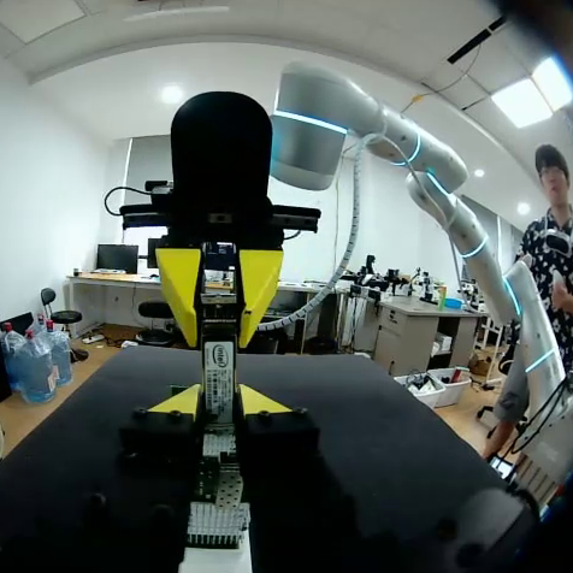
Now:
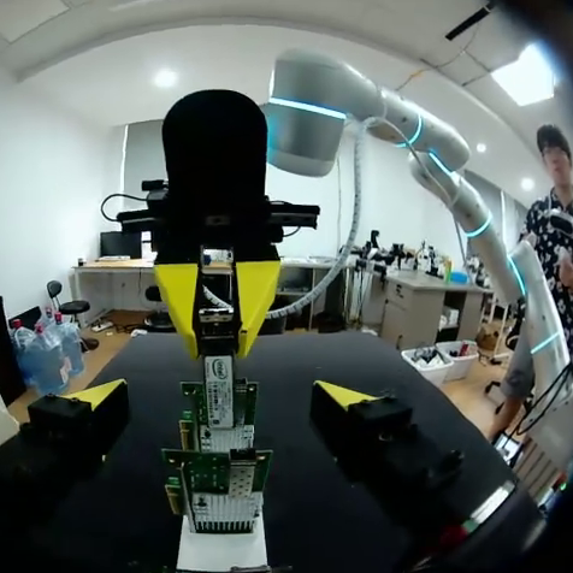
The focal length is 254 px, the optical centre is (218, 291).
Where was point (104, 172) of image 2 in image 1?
[105, 183]
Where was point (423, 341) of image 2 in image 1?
[415, 368]
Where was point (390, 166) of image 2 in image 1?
[388, 189]
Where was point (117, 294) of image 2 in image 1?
[110, 307]
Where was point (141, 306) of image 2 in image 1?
[133, 321]
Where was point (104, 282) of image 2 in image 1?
[98, 294]
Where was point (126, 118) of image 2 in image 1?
[131, 132]
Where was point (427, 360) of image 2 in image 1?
[419, 386]
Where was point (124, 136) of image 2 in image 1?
[128, 149]
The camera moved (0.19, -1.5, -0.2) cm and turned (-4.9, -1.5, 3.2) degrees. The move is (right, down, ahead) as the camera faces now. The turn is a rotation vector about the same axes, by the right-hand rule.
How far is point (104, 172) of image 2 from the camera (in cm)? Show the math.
In image 1: (105, 183)
Lens distortion: too large to triangulate
Depth ≈ 290.6 cm
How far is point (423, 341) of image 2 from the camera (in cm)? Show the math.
In image 1: (415, 368)
Lens distortion: too large to triangulate
Depth ≈ 152.4 cm
